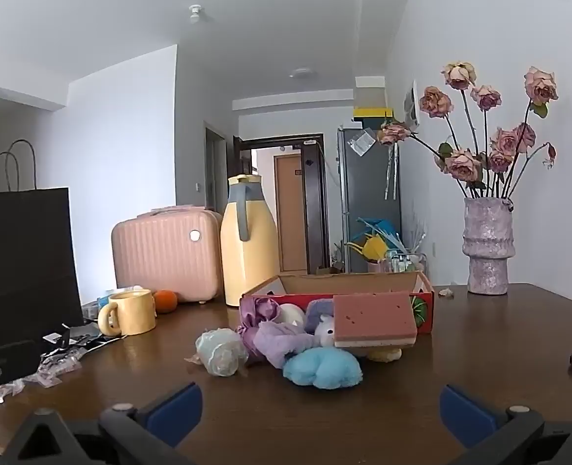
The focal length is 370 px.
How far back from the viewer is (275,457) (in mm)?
274

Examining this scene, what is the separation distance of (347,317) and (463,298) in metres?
0.480

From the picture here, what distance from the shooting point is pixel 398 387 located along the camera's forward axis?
0.385 m

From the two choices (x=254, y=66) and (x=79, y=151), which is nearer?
(x=79, y=151)

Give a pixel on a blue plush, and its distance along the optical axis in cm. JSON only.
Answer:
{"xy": [323, 370], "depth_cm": 38.3}

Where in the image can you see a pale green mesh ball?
(220, 353)

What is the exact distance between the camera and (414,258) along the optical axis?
7.847 feet

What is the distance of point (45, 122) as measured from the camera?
338.2cm

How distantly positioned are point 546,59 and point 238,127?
4896mm

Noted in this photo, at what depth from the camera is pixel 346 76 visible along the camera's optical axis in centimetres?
424.6

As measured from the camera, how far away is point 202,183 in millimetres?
3856

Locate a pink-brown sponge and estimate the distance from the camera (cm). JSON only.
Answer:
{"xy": [374, 321], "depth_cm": 42.8}

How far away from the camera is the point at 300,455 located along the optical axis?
0.898 feet

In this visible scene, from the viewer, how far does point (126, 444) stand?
69 millimetres

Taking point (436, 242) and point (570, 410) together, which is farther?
point (436, 242)

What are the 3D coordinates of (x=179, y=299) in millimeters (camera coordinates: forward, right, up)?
(924, -281, -169)

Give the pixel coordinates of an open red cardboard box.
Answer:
(356, 289)

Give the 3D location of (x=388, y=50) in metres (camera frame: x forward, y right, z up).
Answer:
(3.234, 0.946, 1.853)

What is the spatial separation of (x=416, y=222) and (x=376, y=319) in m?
2.435

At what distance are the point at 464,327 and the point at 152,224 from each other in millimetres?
769
